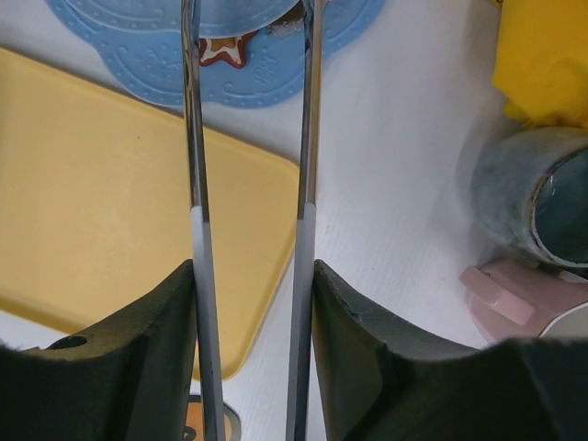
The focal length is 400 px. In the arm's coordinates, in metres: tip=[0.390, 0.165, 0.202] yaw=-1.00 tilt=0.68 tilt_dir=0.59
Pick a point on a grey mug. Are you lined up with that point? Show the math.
Grey mug: pixel (570, 193)
Going straight down, the gripper lands at: (260, 195)
Gap right in the image ≈ 0.244 m
Gap up in the image ≈ 0.005 m
Image right, in the arm's axes = (cos(yaw), sin(yaw)) = (cos(-1.00), sin(-1.00)) = (0.540, -0.841)
Image up, in the arm's axes = (-sin(yaw), cos(yaw)) = (0.841, 0.540)
Move = gap right · image right + gap up · image up = 0.244 · (0.540, -0.841) + 0.005 · (0.841, 0.540) = (0.136, -0.203) m
New position = tip + move = (0.390, 0.165) + (0.136, -0.203) = (0.526, -0.038) m
Length of the move = √(0.136² + (-0.203)²) = 0.244 m
Lined up (within 0.02 m)? 0.244 ≥ 0.02, so no
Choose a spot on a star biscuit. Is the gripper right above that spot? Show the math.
Star biscuit: pixel (224, 48)
Going straight down, the gripper lands at: (260, 195)
Gap right in the image ≈ -0.027 m
Gap up in the image ≈ 0.114 m
Image right, in the arm's axes = (cos(yaw), sin(yaw)) = (cos(-1.00), sin(-1.00)) = (0.540, -0.841)
Image up, in the arm's axes = (-sin(yaw), cos(yaw)) = (0.841, 0.540)
Move = gap right · image right + gap up · image up = -0.027 · (0.540, -0.841) + 0.114 · (0.841, 0.540) = (0.081, 0.084) m
New position = tip + move = (0.390, 0.165) + (0.081, 0.084) = (0.471, 0.249) m
Length of the move = √(0.081² + 0.084²) = 0.117 m
Lined up (within 0.02 m)? 0.117 ≥ 0.02, so no
